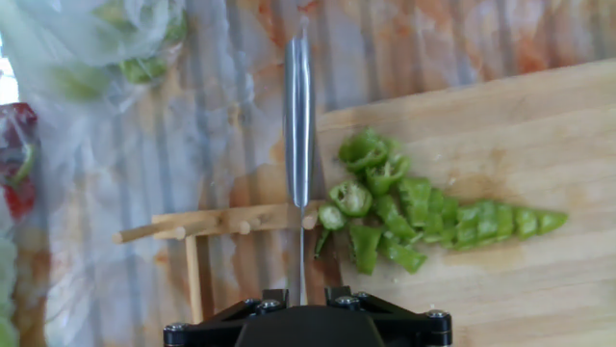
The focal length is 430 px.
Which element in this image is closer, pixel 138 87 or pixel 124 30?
pixel 124 30

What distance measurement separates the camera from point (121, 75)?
0.38 metres

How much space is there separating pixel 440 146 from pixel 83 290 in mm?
354

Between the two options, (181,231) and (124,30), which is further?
(124,30)

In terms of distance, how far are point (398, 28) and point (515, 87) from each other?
0.11 meters

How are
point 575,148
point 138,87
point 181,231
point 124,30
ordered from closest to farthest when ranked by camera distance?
1. point 181,231
2. point 124,30
3. point 575,148
4. point 138,87

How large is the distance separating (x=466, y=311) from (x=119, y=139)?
1.145 ft

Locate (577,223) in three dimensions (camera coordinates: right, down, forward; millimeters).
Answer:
(224, 37, 369)

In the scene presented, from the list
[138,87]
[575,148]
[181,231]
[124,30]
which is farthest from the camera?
[138,87]

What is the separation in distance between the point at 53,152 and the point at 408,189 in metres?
0.30

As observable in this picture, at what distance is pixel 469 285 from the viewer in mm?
374

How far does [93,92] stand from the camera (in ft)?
1.19

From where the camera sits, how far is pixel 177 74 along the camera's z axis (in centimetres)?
40.8

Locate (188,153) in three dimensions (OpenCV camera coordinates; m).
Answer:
(-0.116, -0.024, 0.406)

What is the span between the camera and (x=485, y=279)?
373 millimetres

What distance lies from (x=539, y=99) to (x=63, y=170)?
435 mm

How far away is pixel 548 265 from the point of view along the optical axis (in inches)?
14.58

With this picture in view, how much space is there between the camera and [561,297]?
1.212 feet

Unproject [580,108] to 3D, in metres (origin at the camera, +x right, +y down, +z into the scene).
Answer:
(0.228, -0.061, 0.370)

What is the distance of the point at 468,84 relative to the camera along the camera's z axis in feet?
1.29

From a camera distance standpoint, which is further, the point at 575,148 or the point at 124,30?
the point at 575,148

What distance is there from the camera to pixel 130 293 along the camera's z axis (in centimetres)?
40.7

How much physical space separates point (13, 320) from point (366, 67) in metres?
0.41
